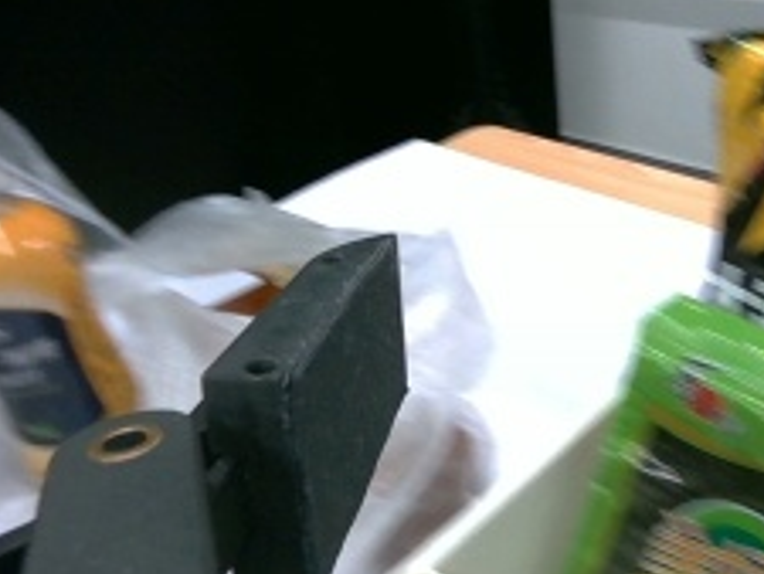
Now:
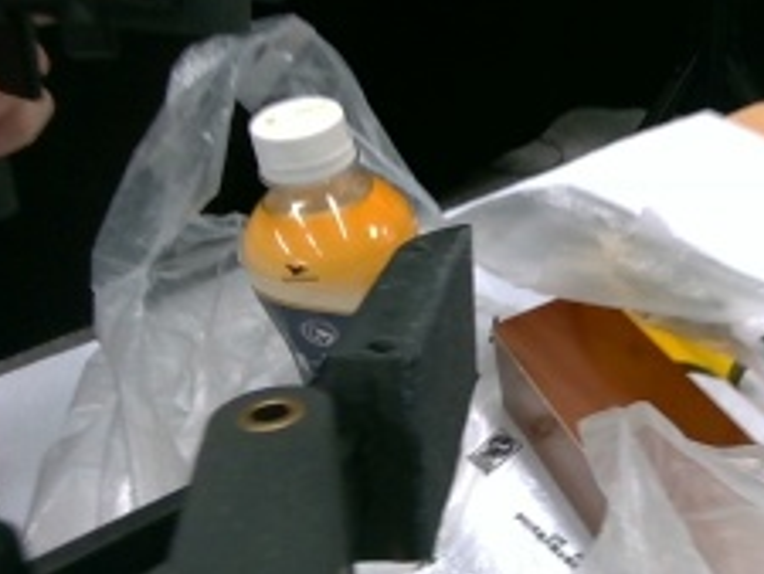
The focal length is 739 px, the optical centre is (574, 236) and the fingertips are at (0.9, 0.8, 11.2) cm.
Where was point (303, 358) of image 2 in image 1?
out of view
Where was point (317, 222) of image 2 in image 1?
out of view
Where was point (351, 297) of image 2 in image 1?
[17, 296]
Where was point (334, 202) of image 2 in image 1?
out of view
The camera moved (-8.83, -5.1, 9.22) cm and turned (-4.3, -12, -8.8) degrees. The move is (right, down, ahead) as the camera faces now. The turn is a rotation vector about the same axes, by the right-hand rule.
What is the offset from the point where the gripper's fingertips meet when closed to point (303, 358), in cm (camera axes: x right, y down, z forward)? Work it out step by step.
Same point in image 1: out of view, so can't triangulate
Depth ≈ 26.5 cm
Right of the camera = (x - centre x) · depth / focal length = (303 - 574) · 26.5 / 739 = -9.7 cm
Down from the camera = (y - centre y) · depth / focal length = (358 - 236) · 26.5 / 739 = 4.4 cm
Offset = (right, down, depth) - fingertips = (-9.7, 4.4, 26.5) - (0.9, 0.8, 11.2) = (-10.6, 3.6, 15.3) cm
Is that point where the fingertips would close? no
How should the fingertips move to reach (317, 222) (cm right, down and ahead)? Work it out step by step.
Same point in image 1: out of view, so can't triangulate
Depth ≈ 24.2 cm
Right of the camera = (x - centre x) · depth / focal length = (317 - 574) · 24.2 / 739 = -8.4 cm
Down from the camera = (y - centre y) · depth / focal length = (222 - 236) · 24.2 / 739 = -0.5 cm
Offset = (right, down, depth) - fingertips = (-8.4, -0.5, 24.2) - (0.9, 0.8, 11.2) = (-9.3, -1.3, 13.0) cm
Is that point where the fingertips would close? no
